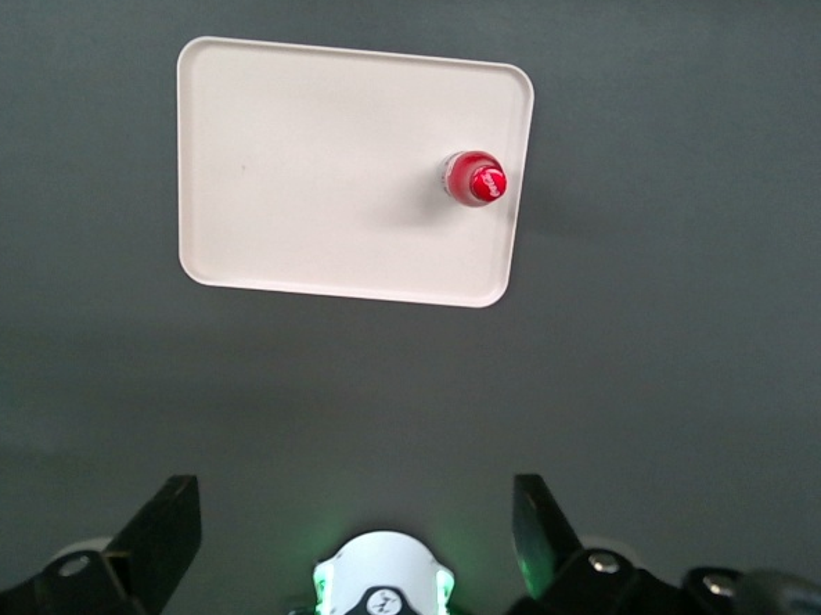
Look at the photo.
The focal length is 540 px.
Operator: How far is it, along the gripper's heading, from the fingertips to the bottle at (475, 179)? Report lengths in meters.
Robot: 0.319
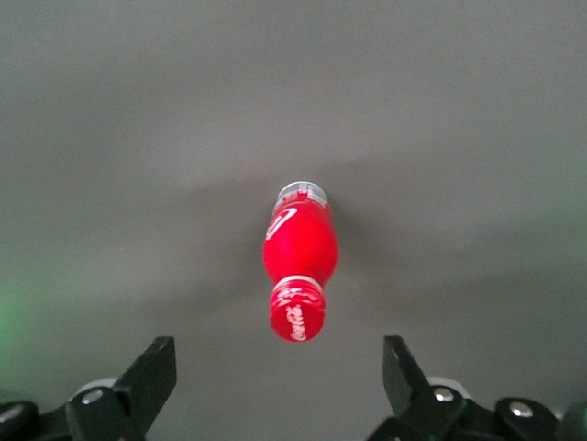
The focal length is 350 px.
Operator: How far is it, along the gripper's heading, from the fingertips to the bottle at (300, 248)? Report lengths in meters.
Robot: 0.063
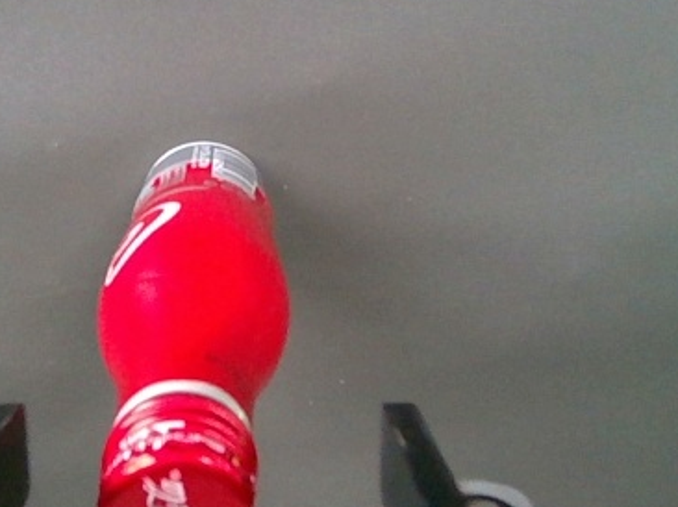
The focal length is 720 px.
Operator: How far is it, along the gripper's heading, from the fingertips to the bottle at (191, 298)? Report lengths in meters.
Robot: 0.018
